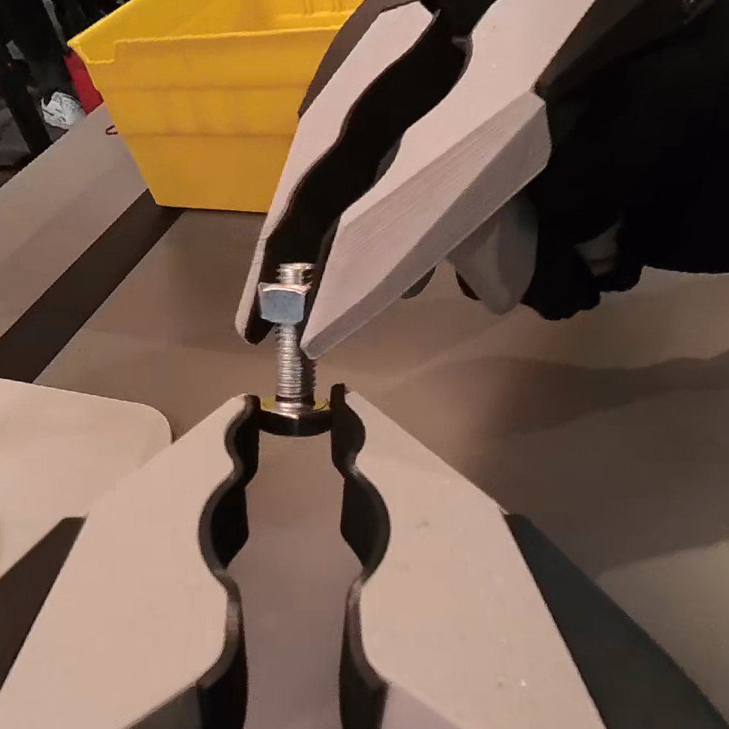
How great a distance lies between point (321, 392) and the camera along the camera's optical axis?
27.5cm

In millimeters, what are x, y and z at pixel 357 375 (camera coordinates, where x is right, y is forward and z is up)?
(-5, 283, -7)

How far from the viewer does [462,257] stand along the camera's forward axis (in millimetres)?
146

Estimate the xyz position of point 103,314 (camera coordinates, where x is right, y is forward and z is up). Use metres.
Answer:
(-0.152, 0.341, 0.027)

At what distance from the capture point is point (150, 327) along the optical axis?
0.327 m

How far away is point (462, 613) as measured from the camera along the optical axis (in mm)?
76

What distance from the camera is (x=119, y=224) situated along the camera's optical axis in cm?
41.7

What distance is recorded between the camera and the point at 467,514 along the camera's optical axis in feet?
0.309

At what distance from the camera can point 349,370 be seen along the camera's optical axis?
0.934 feet

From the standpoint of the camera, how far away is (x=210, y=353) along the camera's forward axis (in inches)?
11.99

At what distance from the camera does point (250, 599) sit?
0.201 m

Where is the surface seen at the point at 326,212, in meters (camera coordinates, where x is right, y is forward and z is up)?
(-0.010, 0.153, 0.035)
